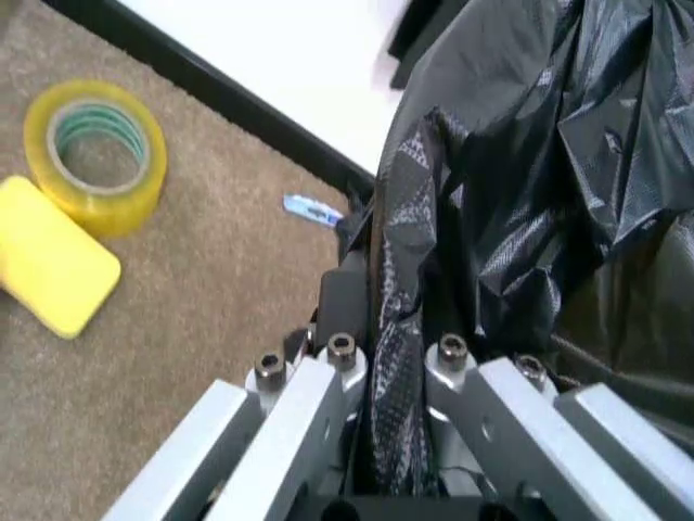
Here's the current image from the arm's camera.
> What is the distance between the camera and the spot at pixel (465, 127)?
11.6 cm.
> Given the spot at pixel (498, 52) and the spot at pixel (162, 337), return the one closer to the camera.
The spot at pixel (498, 52).
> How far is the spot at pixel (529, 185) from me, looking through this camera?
13.9 cm.
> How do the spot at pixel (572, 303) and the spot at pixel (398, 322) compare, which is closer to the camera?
The spot at pixel (398, 322).
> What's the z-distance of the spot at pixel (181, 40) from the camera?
41.0 cm.
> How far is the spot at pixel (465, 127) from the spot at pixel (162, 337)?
37.0 cm.
